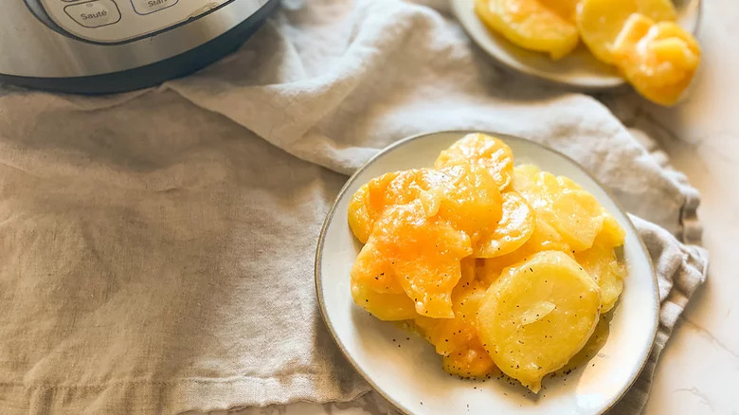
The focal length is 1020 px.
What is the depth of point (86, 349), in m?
0.511
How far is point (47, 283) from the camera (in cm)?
52.2
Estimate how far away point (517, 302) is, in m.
0.485
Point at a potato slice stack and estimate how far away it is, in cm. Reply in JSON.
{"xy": [487, 261], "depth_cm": 50.9}
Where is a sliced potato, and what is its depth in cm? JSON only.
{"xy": [538, 316], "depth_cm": 48.4}
